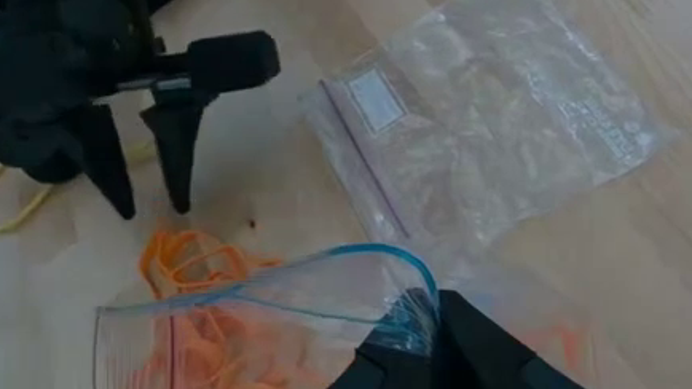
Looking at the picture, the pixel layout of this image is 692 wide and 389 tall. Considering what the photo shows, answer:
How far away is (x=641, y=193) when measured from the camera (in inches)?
10.10

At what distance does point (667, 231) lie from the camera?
0.244 m

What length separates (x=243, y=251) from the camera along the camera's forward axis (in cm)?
32.9

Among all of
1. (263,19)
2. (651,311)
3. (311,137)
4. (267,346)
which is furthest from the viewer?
(263,19)

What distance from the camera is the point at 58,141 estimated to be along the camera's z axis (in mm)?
325

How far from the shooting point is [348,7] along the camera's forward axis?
385 mm

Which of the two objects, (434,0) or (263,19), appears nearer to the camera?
(434,0)

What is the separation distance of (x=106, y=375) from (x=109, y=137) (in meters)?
0.151

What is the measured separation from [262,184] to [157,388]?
5.58 inches

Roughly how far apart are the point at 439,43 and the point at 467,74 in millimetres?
33

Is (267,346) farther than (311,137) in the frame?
No

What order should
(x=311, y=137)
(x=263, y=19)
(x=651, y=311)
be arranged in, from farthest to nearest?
(x=263, y=19) > (x=311, y=137) > (x=651, y=311)

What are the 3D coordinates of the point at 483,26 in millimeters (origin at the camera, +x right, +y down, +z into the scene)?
(90, -109, 336)

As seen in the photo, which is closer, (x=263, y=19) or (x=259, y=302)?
(x=259, y=302)

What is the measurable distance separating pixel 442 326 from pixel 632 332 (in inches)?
7.76

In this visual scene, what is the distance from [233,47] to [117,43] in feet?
0.216

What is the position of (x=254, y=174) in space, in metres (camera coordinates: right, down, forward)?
(-0.061, -0.013, 0.352)

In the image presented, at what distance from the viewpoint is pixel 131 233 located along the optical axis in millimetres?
369

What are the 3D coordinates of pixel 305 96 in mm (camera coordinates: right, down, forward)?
(-28, -67, 364)

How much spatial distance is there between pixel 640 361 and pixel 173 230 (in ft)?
0.954

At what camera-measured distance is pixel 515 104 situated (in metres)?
0.303

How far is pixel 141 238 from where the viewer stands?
1.197ft

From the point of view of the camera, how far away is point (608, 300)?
0.792 feet
